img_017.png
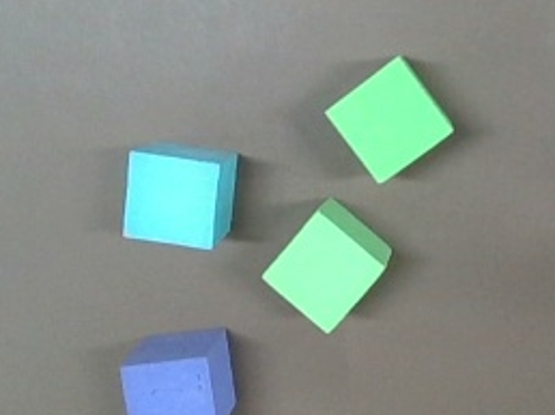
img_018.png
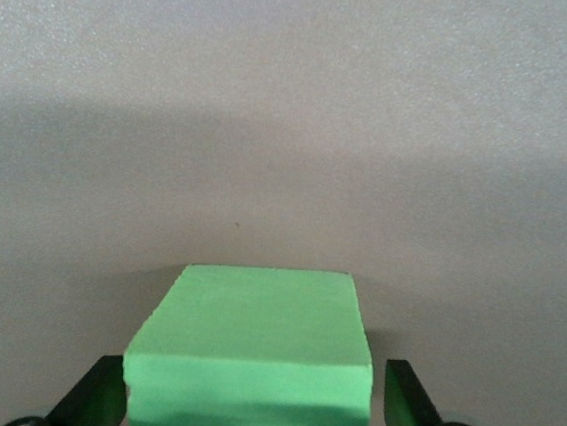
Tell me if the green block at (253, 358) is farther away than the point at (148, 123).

nope

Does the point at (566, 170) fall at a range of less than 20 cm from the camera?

yep

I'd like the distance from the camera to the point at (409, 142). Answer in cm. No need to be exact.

15

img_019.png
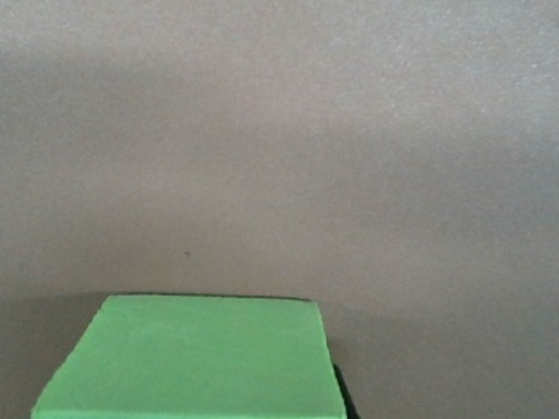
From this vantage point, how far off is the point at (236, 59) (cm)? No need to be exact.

15

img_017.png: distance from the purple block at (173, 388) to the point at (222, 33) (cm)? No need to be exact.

25

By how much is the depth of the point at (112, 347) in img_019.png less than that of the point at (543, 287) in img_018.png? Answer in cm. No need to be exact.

3

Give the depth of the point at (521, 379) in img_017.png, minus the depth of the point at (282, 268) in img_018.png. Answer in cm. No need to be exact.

45

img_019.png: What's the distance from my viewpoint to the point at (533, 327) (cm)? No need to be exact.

17

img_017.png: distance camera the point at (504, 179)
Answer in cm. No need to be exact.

59

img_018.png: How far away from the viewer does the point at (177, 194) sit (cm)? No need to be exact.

15

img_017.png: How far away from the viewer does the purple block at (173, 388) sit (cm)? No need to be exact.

59

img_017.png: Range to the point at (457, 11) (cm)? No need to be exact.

57

